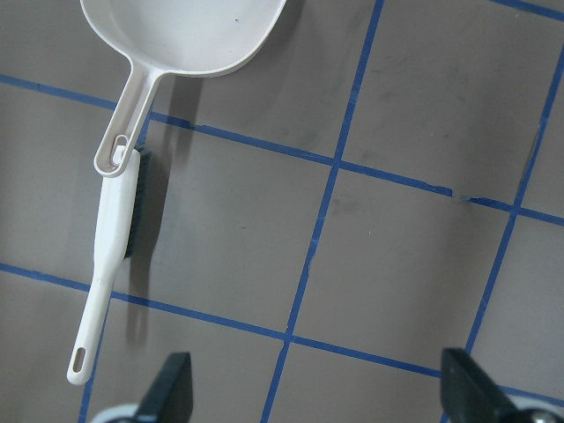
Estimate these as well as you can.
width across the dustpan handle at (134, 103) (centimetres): 3
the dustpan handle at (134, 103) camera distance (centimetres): 44
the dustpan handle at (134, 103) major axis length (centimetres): 13
